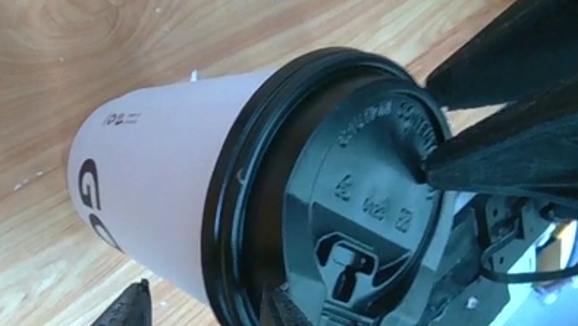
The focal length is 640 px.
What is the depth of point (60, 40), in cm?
23.4
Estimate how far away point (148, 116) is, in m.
0.199
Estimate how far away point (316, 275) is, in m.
0.155
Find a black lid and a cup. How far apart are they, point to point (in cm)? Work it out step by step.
Black lid: at (326, 221), depth ≈ 15.7 cm
Cup: at (244, 176), depth ≈ 14.7 cm
Difference across the image ≈ 2.3 cm
Depth difference = 15.7 − 14.7 = 1.0 cm
Total distance = √(difference across the image² + depth difference²) = √(2.3² + 1.0²) = 2.5 cm
